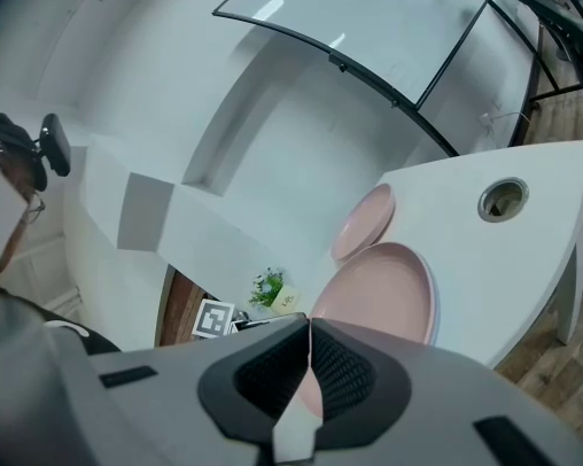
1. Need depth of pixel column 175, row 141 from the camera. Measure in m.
0.710
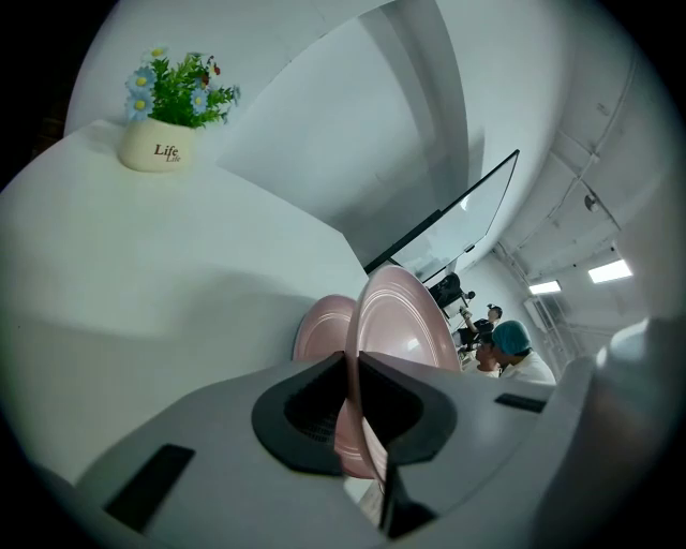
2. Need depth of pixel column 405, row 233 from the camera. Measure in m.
1.262
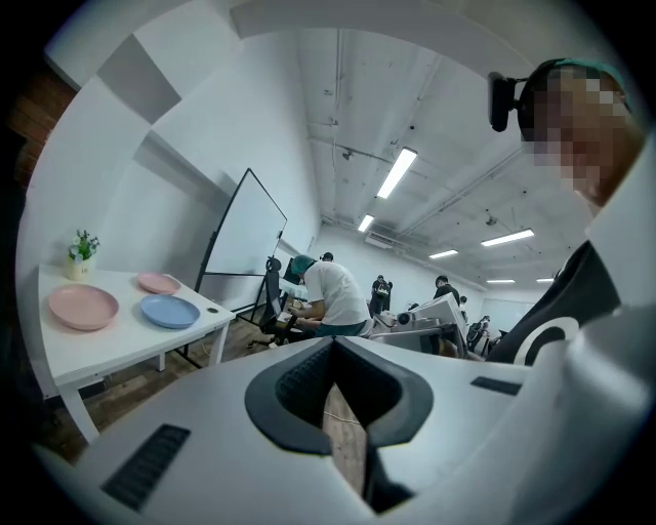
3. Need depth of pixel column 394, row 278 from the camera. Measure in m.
5.015
